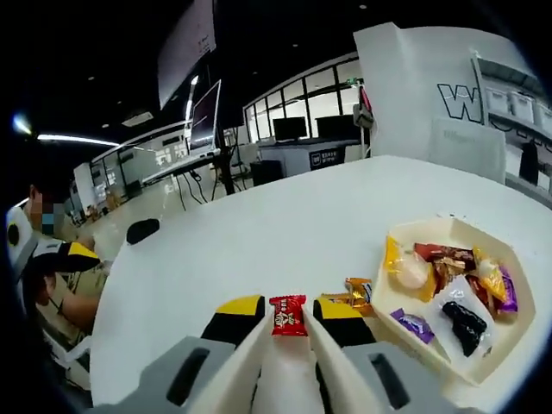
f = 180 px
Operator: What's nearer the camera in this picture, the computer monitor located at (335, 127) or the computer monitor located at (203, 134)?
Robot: the computer monitor located at (203, 134)
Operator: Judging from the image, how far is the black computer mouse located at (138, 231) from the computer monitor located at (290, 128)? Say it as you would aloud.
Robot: two hundred sixty-five centimetres
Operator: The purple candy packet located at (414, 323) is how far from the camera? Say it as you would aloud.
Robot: nine centimetres
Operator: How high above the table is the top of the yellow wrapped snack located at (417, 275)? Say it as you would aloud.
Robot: three centimetres
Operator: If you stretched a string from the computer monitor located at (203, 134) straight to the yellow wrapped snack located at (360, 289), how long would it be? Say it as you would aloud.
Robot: sixty-six centimetres
